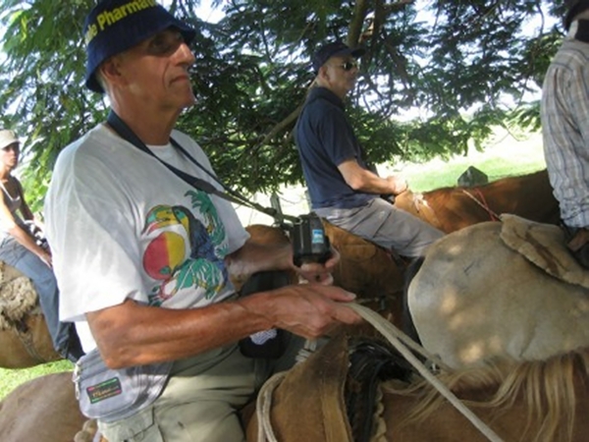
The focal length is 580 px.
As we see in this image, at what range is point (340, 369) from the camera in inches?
68.8

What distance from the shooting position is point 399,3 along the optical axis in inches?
252

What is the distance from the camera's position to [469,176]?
8508 mm

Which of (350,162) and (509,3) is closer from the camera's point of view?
(350,162)

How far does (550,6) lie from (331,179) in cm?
385

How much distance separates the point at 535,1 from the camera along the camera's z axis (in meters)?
6.81

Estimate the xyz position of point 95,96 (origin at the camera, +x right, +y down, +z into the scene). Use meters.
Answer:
(-1.63, -1.02, 4.77)

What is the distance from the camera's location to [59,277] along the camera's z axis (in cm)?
169

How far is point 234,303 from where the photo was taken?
1682 millimetres

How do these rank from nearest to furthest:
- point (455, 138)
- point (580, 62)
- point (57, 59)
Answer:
1. point (580, 62)
2. point (57, 59)
3. point (455, 138)

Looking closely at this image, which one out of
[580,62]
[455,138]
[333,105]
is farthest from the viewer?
[455,138]

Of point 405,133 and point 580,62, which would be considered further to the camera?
point 405,133

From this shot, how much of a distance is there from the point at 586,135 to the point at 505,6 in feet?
14.5

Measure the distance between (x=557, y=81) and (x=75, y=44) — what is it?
2956 millimetres

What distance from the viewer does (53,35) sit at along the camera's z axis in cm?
336

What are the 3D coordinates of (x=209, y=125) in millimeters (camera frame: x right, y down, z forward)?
(-1056, -1191, 7242)

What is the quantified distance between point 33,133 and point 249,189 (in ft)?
12.6

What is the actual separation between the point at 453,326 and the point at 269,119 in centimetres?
516

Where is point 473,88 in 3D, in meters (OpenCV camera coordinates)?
(2.35, -1.73, 7.63)

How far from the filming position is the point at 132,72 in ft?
6.63

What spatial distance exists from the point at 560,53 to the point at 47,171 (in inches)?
175

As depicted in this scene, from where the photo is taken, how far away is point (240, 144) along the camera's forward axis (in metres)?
8.15

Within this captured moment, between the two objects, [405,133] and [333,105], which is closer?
[333,105]
